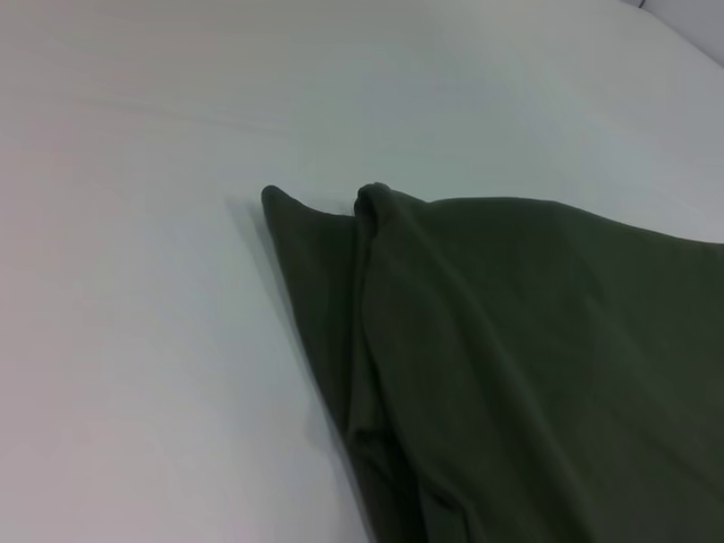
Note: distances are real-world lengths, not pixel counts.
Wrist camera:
Query: What's the spatial distance between pixel [261, 100] and pixel [160, 154]?
Result: 103 mm.
Query: What's the spatial distance between pixel [473, 514] and pixel [551, 106]?
Result: 483 mm.
Query: What's the spatial distance between pixel [479, 282] and pixel [394, 438]?
Result: 94 mm.
Query: What's the depth of pixel [473, 514] in this frame?
Result: 214 mm.
Query: Quick one: pixel [394, 438] nearer the lens than pixel [551, 106]?
Result: Yes.
Query: For this image, determine the depth of pixel [477, 283].
Result: 304 mm.
